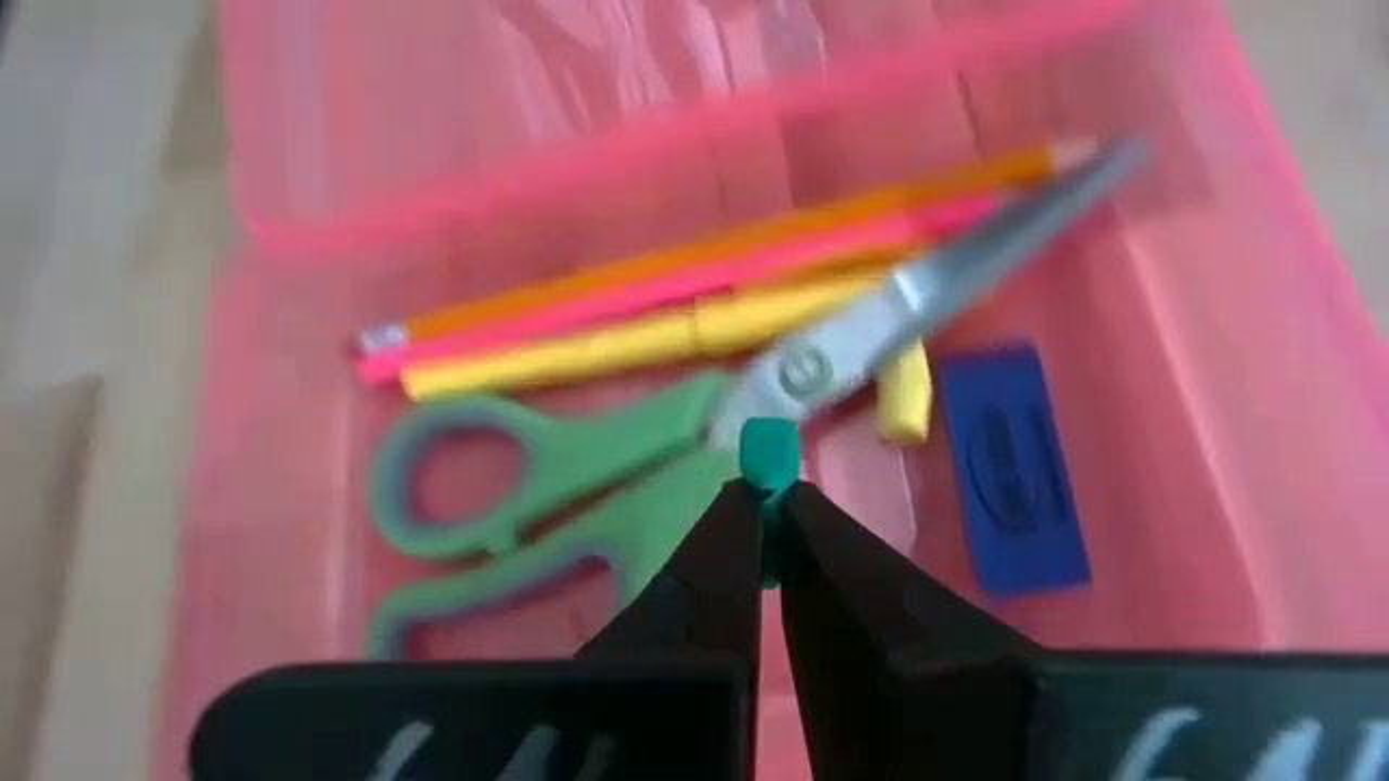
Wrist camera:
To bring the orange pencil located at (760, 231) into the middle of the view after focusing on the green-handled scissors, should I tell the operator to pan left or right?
right
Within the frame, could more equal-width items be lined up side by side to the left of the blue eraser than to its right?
yes
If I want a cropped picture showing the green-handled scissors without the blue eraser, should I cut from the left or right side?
right
